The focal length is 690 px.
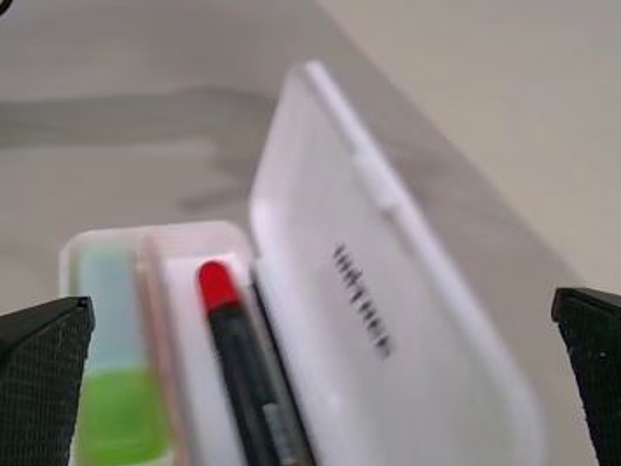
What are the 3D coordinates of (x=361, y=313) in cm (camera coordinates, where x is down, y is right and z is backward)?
(2.7, 1.7, -23.1)

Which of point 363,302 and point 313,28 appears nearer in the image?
point 363,302

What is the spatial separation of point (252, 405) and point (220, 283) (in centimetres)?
6.9

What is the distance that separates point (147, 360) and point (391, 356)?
0.378ft

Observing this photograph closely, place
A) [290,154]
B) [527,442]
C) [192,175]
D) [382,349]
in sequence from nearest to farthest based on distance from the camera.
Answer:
1. [527,442]
2. [382,349]
3. [290,154]
4. [192,175]

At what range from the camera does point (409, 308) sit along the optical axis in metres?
0.202

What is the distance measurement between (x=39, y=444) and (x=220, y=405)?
0.198 m

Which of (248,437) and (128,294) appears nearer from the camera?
(248,437)

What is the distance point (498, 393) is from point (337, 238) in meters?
0.105

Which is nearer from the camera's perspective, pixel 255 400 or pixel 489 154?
pixel 255 400

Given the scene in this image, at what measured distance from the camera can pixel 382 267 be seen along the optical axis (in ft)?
0.715

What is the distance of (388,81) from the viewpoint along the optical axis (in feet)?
1.704

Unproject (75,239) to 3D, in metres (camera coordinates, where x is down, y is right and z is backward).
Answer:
(0.003, -0.111, -0.320)

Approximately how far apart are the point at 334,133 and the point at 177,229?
4.41 inches

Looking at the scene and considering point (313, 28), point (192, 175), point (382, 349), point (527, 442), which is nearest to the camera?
point (527, 442)

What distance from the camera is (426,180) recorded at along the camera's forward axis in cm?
42.2

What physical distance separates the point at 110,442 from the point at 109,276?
9.3 centimetres

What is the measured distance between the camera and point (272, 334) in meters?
0.292

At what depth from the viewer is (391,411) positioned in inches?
8.20

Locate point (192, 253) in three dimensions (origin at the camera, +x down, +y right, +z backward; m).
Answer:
(0.010, -0.057, -0.333)

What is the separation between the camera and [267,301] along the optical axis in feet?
0.991

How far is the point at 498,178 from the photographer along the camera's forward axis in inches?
17.04

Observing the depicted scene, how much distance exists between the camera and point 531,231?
0.392 metres
